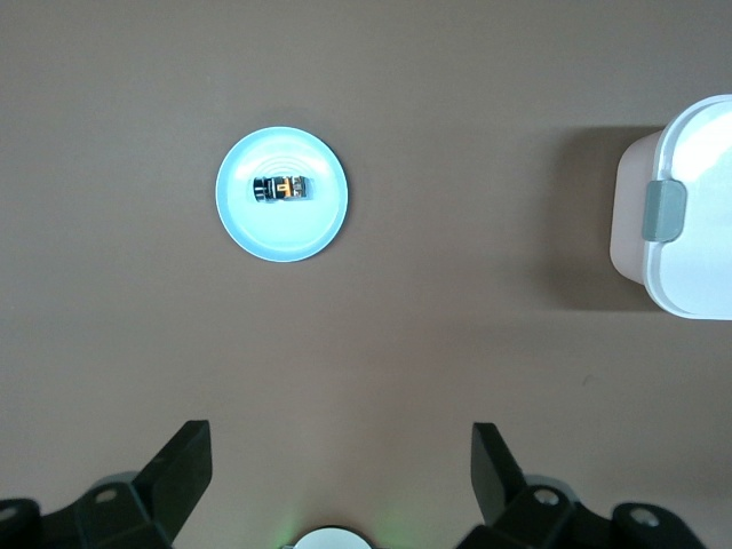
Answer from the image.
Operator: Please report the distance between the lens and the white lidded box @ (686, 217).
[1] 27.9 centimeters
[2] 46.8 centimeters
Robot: [2] 46.8 centimeters
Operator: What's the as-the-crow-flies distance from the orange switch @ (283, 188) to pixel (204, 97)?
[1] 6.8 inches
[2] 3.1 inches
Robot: [1] 6.8 inches
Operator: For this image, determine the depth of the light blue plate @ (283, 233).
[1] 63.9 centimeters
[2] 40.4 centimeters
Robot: [1] 63.9 centimeters
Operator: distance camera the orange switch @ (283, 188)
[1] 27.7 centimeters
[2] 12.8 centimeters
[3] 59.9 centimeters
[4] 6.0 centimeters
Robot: [3] 59.9 centimeters
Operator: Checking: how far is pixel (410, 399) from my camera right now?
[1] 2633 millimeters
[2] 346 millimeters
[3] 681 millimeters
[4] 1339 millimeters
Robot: [3] 681 millimeters
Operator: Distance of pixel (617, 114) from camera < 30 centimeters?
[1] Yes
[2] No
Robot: [2] No
